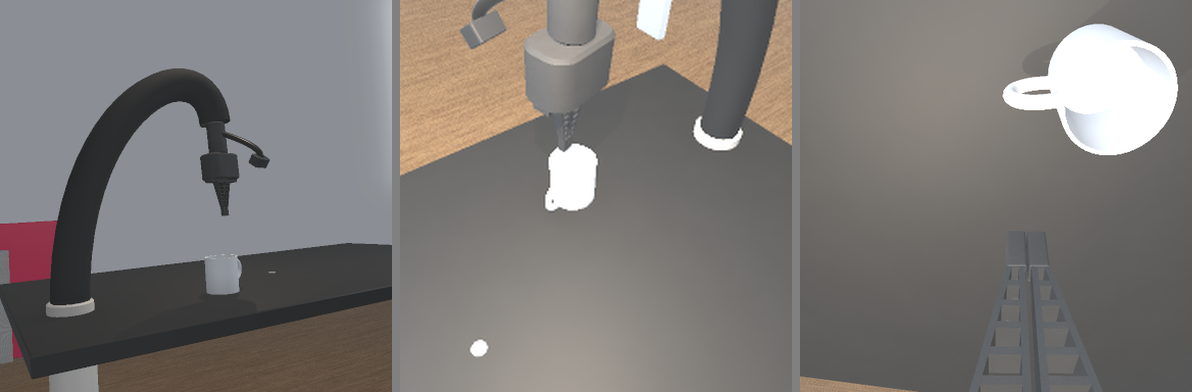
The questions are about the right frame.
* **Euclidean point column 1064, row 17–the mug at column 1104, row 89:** 0.06 m
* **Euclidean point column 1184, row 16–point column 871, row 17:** 0.24 m
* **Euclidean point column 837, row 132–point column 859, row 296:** 0.24 m
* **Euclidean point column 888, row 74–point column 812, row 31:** 0.06 m
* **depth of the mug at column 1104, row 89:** 0.26 m
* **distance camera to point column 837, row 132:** 0.30 m
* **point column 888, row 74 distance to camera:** 0.27 m
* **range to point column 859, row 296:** 0.43 m
